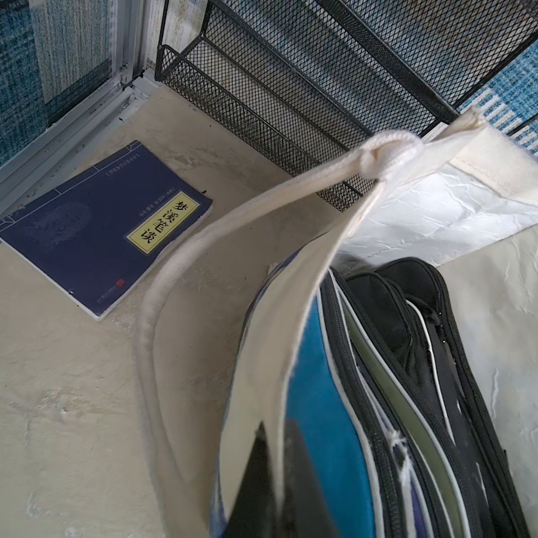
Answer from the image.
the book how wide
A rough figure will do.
19cm

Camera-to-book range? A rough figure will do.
33cm

